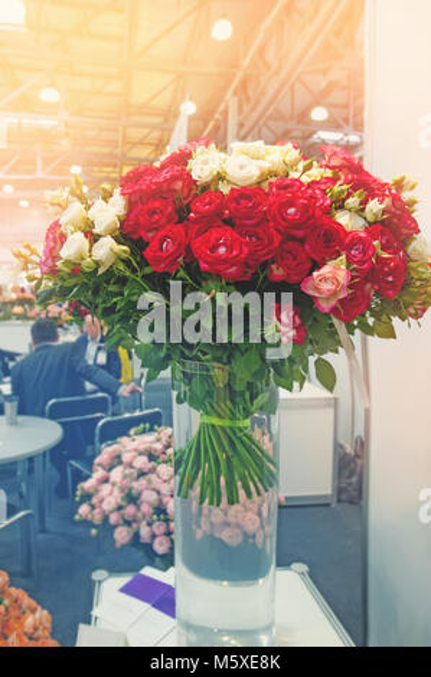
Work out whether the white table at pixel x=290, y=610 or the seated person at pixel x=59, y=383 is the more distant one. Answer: the seated person
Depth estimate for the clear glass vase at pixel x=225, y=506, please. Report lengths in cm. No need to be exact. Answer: 121 cm
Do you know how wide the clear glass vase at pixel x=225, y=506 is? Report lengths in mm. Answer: 170 mm
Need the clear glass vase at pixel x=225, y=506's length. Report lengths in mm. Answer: 486 mm
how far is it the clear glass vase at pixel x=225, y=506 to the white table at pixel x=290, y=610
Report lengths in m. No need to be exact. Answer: 0.42 m
